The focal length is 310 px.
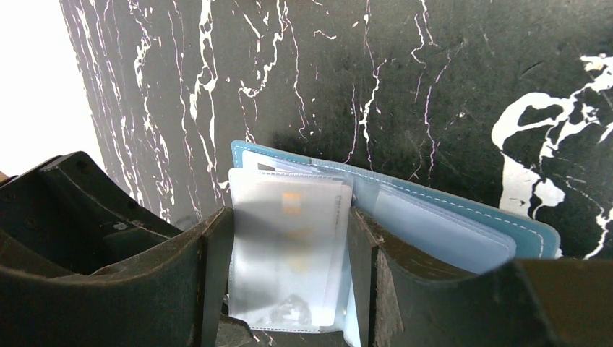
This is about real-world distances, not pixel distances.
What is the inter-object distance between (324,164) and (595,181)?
0.097 meters

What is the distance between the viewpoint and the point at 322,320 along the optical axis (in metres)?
0.167

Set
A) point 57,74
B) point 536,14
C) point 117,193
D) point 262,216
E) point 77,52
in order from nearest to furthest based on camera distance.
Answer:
point 536,14 → point 262,216 → point 117,193 → point 77,52 → point 57,74

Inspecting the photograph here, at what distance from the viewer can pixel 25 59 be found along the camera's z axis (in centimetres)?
44.1

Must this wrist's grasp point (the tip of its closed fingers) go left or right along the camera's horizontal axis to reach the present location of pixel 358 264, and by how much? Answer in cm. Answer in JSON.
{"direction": "right", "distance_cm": 2.7}

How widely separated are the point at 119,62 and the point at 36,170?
225mm

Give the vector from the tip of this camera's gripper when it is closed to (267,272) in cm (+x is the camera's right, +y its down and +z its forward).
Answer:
(-1.2, 3.2, 1.1)

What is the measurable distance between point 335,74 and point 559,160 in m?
0.089

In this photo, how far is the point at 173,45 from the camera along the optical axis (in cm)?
23.7

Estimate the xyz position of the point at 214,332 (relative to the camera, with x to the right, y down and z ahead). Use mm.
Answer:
(-33, 55, 109)

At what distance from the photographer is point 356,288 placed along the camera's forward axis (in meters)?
0.122

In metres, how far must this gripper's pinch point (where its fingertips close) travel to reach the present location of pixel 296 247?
0.017

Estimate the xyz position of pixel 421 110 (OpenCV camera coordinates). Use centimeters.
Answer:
(4.3, -2.5, 11.7)

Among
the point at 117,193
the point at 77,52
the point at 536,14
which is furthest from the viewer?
the point at 77,52

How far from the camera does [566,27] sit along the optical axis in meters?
0.083

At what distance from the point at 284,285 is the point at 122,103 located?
32.0 cm

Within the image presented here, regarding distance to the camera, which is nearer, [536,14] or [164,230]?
[536,14]

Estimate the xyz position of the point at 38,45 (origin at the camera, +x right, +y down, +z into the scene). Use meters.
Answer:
(-0.385, -0.188, 0.445)

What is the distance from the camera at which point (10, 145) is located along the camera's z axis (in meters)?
0.458

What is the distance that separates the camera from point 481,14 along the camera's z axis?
95 millimetres

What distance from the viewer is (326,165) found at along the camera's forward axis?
15.1 centimetres

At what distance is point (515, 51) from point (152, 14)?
0.843 ft

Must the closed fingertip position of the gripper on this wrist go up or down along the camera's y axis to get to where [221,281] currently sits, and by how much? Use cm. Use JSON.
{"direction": "down", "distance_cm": 2.2}

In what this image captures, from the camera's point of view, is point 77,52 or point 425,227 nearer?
point 425,227

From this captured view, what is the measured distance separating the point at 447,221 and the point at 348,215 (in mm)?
44

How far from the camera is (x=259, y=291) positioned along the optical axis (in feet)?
0.542

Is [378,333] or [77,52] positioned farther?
[77,52]
